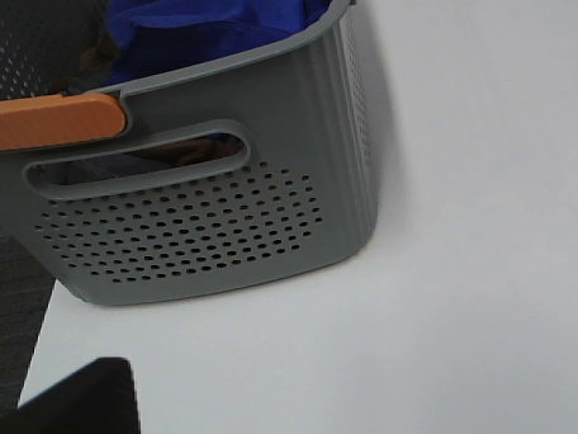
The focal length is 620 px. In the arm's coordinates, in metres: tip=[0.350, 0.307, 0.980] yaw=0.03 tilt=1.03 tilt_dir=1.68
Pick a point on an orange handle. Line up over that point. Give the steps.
Orange handle: pixel (50, 124)
Spot straight below the gripper: below the image
Gap right in the image: about -0.169 m
Gap up in the image: about 0.178 m
Image right, in the arm's axes = (cos(yaw), sin(yaw)) = (cos(0.03), sin(0.03)) = (1.000, 0.030)
Image up, in the arm's axes = (-sin(yaw), cos(yaw)) = (-0.030, 1.000)
Move = gap right * image right + gap up * image up = -0.169 * (1.000, 0.030) + 0.178 * (-0.030, 1.000) = (-0.174, 0.173) m
Goal = tip + move = (0.350, 0.307) + (-0.174, 0.173) = (0.176, 0.480) m
Length of the move = sqrt((-0.174)^2 + 0.173^2) = 0.245 m
Already lined up (within 0.02 m)? 0.245 >= 0.02, so no
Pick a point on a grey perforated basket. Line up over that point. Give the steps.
Grey perforated basket: pixel (197, 225)
Spot straight below the gripper: below the image
Gap right in the image: about -0.133 m
Gap up in the image: about 0.192 m
Image right, in the arm's axes = (cos(yaw), sin(yaw)) = (cos(0.03), sin(0.03)) = (1.000, 0.030)
Image up, in the arm's axes = (-sin(yaw), cos(yaw)) = (-0.030, 1.000)
Move = gap right * image right + gap up * image up = -0.133 * (1.000, 0.030) + 0.192 * (-0.030, 1.000) = (-0.139, 0.188) m
Goal = tip + move = (0.350, 0.307) + (-0.139, 0.188) = (0.211, 0.495) m
Length of the move = sqrt((-0.139)^2 + 0.188^2) = 0.234 m
Already lined up (within 0.02 m)? 0.234 >= 0.02, so no
